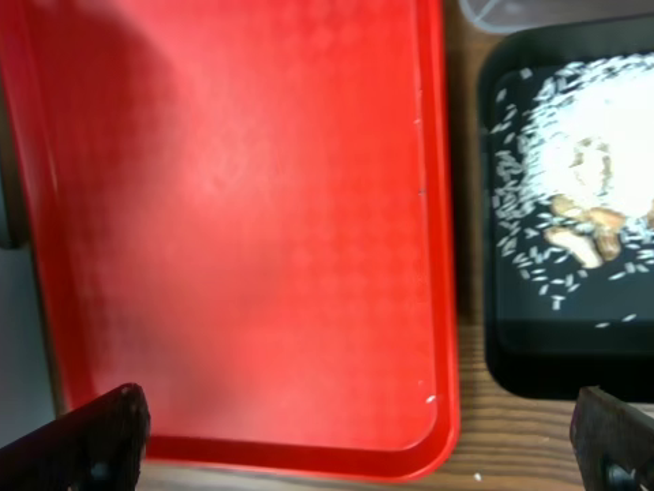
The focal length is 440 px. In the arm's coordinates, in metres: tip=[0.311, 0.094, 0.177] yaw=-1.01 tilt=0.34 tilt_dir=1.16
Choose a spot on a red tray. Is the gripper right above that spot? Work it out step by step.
Red tray: at (229, 123)
Spot straight below the gripper: (419, 256)
Offset right in the picture ≈ -0.125 m
Offset up in the picture ≈ 0.083 m
Picture right, in the arm's axes = (cos(yaw), sin(yaw)) = (cos(-1.01), sin(-1.01)) = (0.532, -0.847)
Picture up, in the arm's axes = (-sin(yaw), cos(yaw)) = (0.847, 0.532)
Move = offset right · picture right + offset up · picture up = -0.125 · (0.532, -0.847) + 0.083 · (0.847, 0.532) = (0.004, 0.150) m
New position = tip + move = (0.311, 0.094) + (0.004, 0.150) = (0.315, 0.244) m
Length of the move = √(0.004² + 0.150²) = 0.150 m
Lined up (within 0.02 m)? 0.150 ≥ 0.02, so no
